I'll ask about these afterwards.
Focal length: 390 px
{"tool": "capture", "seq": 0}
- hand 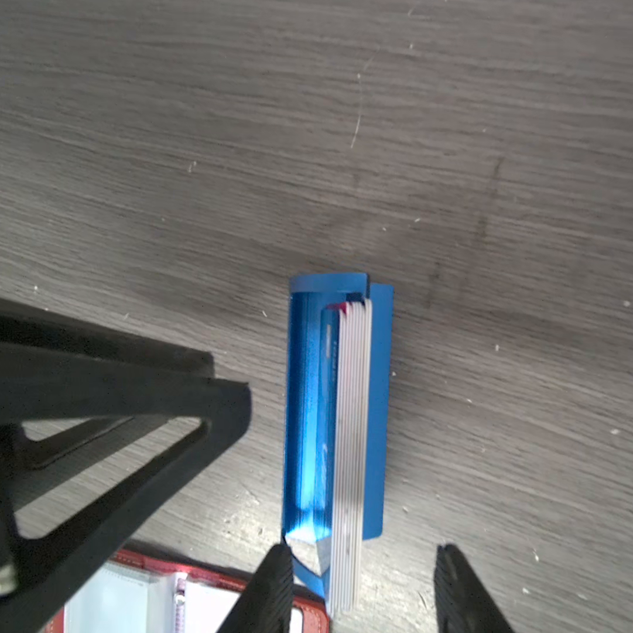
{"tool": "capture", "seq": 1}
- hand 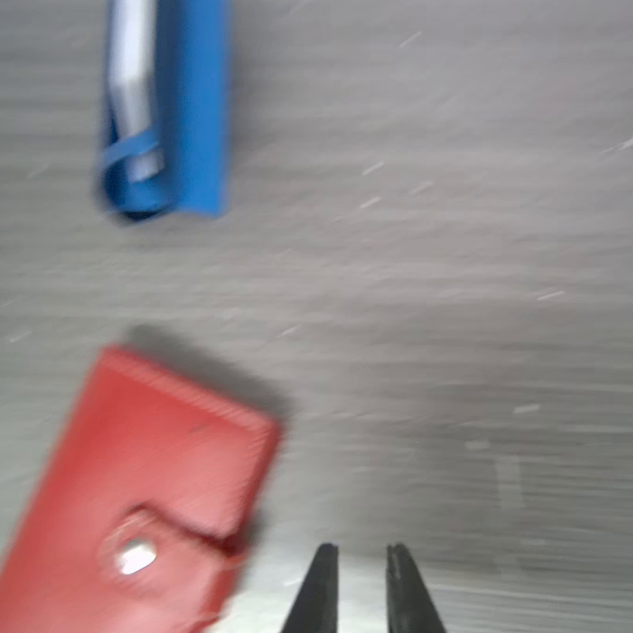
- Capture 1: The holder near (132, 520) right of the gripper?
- no
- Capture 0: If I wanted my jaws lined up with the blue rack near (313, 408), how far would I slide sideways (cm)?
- left: 2.0 centimeters
